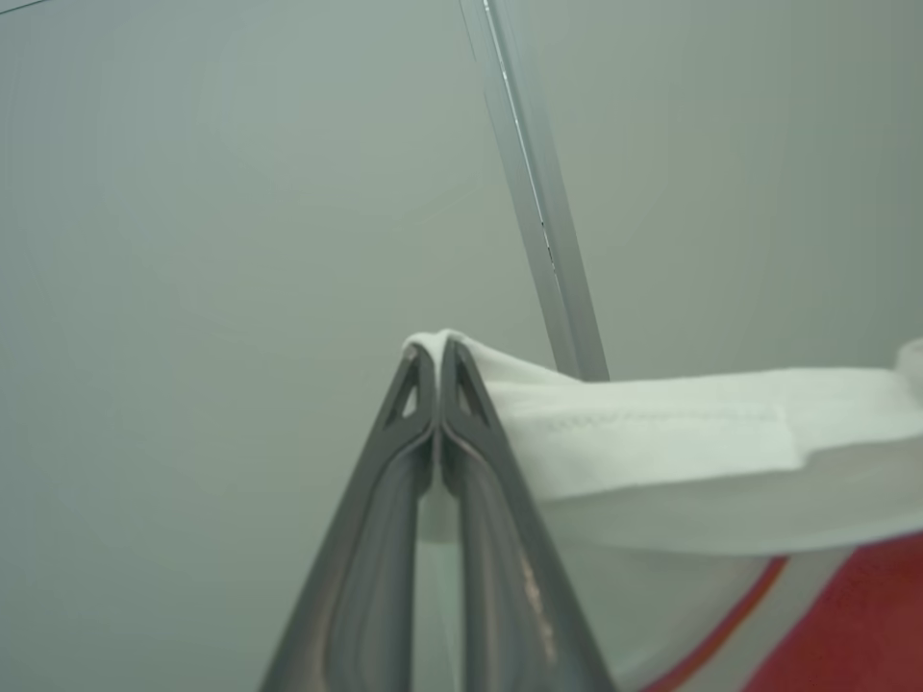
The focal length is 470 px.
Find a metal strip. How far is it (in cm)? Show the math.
Pixel: (496, 37)
Endpoints: (511, 195), (562, 182)
Size in the image = √((562 − 511)² + (195 − 182)²) = 53 px
Physical size ≈ 6.7 cm
Distance from the camera = focal length × physical size / size in the image = 470 × 6.7 / 53 = 59.4 cm
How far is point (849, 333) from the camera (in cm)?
65.3
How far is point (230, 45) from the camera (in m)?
0.506
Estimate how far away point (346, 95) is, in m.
0.527
